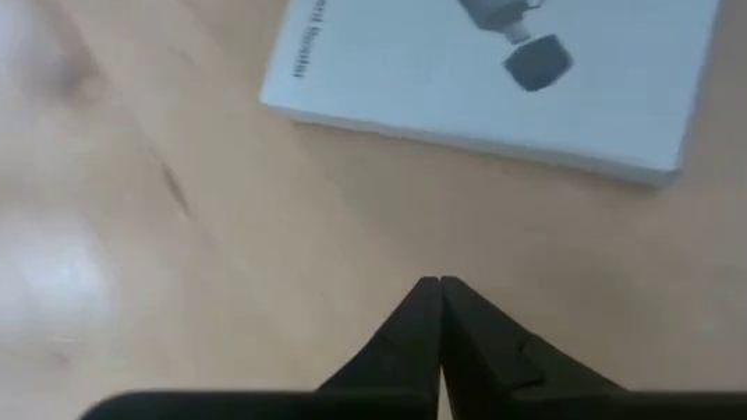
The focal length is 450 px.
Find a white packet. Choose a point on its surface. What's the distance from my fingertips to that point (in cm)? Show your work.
Where the fingertips would meet: pixel (442, 304), depth ≈ 10.9 cm
White packet: pixel (499, 60), depth ≈ 11.6 cm
Forward = object depth - fingertip depth = 11.6 - 10.9 = 0.7 cm
Right of the fingertips ≈ 1.6 cm
Down from the fingertips ≈ -6.1 cm
Total distance = sqrt(forward^2 + right^2 + down^2) = sqrt(0.7^2 + 1.6^2 + (-6.1)^2) = 6.3 cm
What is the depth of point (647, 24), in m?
0.104
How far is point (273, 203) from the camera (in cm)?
15.1
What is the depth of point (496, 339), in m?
0.074
